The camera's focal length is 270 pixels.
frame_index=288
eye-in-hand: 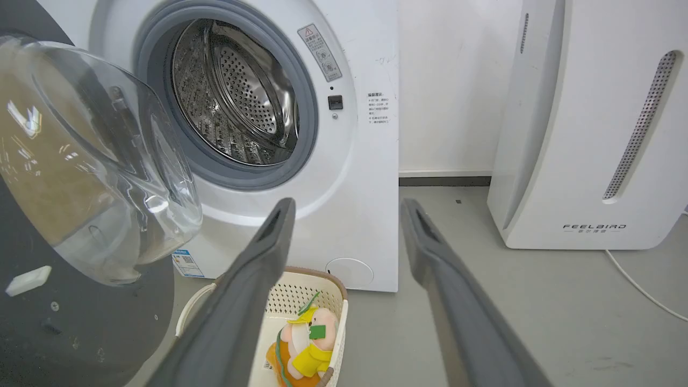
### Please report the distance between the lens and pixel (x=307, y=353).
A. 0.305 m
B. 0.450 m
B. 0.450 m

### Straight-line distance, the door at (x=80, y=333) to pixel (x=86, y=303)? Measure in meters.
0.024 m

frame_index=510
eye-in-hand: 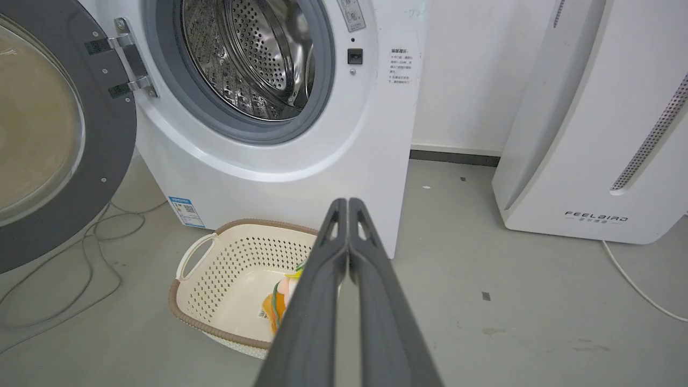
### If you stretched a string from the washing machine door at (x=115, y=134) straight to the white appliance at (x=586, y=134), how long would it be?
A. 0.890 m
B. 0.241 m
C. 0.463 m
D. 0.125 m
A. 0.890 m

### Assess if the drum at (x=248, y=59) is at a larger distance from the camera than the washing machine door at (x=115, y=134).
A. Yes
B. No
A. Yes

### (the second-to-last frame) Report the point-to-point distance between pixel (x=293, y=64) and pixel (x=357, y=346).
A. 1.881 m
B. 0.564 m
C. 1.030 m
B. 0.564 m

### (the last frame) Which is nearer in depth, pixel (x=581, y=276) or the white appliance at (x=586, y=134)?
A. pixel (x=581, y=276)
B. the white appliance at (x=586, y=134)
B. the white appliance at (x=586, y=134)

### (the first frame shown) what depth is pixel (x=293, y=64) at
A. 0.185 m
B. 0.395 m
B. 0.395 m

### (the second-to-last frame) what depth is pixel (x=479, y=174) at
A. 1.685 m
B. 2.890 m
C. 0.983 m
C. 0.983 m

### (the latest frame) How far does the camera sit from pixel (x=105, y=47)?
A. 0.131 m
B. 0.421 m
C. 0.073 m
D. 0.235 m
B. 0.421 m

